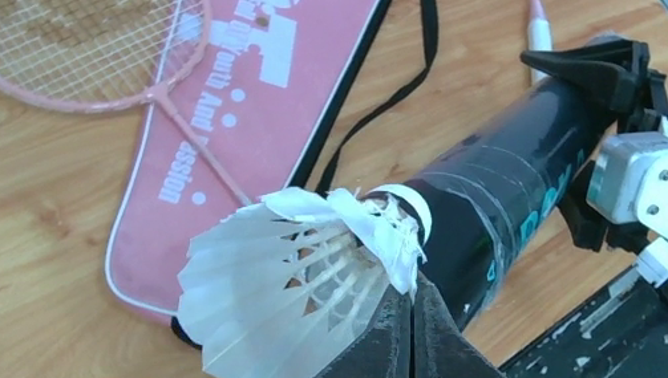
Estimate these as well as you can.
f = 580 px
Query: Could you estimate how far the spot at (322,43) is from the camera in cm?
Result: 57.1 cm
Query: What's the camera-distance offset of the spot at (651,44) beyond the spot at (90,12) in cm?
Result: 19.1 cm
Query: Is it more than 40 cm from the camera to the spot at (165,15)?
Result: yes
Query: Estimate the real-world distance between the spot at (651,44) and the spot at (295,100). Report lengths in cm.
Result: 49.5 cm
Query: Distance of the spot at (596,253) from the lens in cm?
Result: 55.8 cm
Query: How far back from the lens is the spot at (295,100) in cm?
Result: 53.3 cm
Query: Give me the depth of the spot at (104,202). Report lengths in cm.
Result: 47.7 cm
